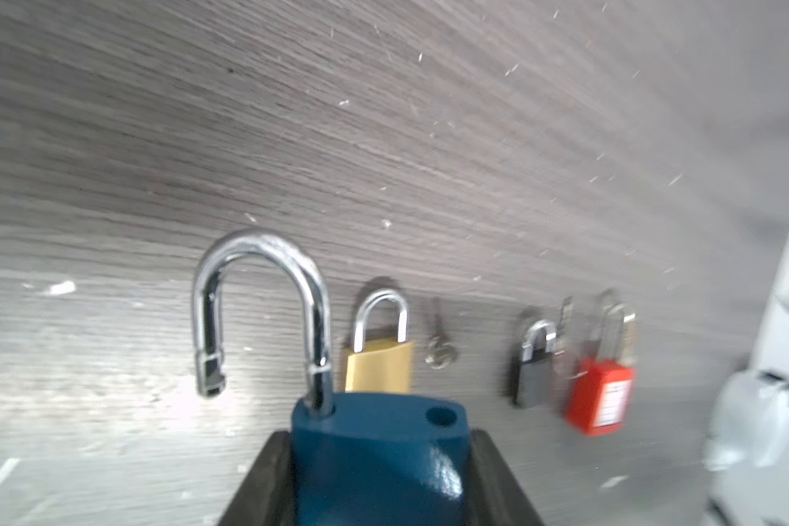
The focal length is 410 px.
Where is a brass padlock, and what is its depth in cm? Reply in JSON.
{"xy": [378, 360], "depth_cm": 18.6}
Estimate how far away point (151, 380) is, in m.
0.15
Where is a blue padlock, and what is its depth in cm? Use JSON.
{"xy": [378, 449], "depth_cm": 8.1}
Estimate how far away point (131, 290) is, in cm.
13.8
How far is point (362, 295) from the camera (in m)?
0.19
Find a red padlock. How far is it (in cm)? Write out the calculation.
Position in the image: (605, 378)
Endpoints: (588, 435), (627, 305)
Size in the image = √((627 - 588)² + (435 - 305)²) = 136 px
Real size ≈ 9.8 cm
Depth = focal length · real size / size in the image = 410 · 9.8 / 136 = 29.5 cm
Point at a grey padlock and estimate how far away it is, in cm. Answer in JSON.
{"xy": [532, 365], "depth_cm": 24.7}
